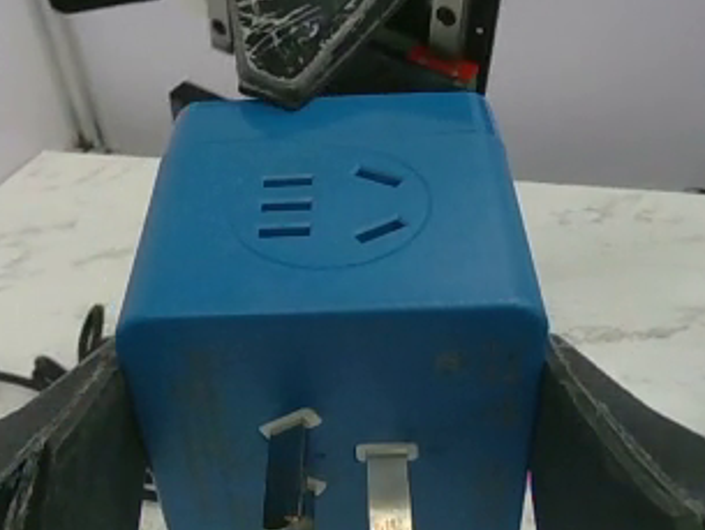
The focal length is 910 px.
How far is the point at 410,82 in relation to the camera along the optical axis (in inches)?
9.68

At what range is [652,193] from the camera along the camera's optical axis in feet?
2.426

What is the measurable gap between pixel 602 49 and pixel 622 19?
31 mm

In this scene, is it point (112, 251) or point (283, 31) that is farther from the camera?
point (112, 251)

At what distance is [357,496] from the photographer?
143 millimetres

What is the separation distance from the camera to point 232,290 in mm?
126

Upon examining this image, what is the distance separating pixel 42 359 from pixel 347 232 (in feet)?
1.757

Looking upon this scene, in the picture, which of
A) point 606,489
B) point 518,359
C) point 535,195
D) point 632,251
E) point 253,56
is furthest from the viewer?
point 535,195

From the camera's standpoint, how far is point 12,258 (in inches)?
31.14

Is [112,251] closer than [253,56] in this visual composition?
No

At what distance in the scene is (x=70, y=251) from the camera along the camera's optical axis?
2.591 feet

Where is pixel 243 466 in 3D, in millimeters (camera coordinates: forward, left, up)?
(139, 17, -31)

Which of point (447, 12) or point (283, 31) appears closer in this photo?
point (283, 31)

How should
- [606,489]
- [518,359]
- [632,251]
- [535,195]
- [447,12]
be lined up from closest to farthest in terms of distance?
1. [606,489]
2. [518,359]
3. [447,12]
4. [632,251]
5. [535,195]

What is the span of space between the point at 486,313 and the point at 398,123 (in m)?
0.046

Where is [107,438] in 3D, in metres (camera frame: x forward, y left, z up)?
(0.117, 0.032, -0.022)

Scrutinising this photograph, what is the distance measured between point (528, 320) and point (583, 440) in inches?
0.69

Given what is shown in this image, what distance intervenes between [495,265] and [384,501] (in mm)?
39

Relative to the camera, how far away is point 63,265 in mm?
772

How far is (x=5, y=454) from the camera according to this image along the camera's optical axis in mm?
95

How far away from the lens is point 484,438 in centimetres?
13.6

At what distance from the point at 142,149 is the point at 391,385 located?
92.9 cm

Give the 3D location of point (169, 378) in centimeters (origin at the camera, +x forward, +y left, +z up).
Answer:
(12.9, 2.6, -1.6)
